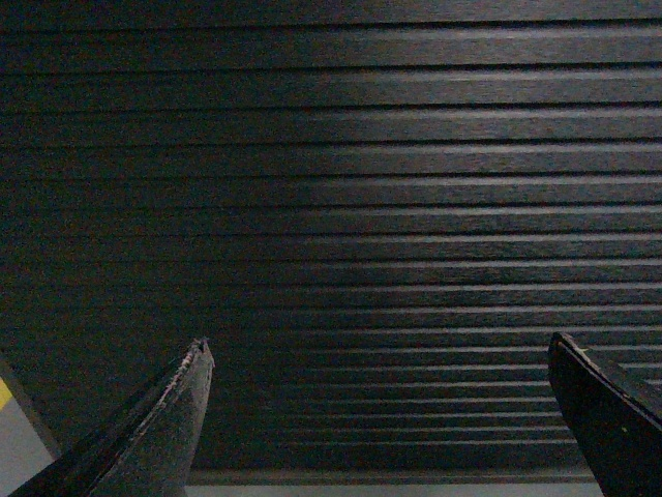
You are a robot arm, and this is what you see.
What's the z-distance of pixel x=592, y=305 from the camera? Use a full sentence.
Pixel x=592, y=305 lies at roughly 0.341 metres from the camera.
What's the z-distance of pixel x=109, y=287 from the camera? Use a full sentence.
Pixel x=109, y=287 lies at roughly 0.330 metres from the camera.
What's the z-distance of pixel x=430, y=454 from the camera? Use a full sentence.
Pixel x=430, y=454 lies at roughly 0.444 metres from the camera.
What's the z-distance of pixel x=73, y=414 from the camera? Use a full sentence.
Pixel x=73, y=414 lies at roughly 0.404 metres from the camera.
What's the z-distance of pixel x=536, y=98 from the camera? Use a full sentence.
Pixel x=536, y=98 lies at roughly 0.260 metres from the camera.
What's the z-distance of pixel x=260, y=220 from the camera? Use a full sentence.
Pixel x=260, y=220 lies at roughly 0.302 metres from the camera.
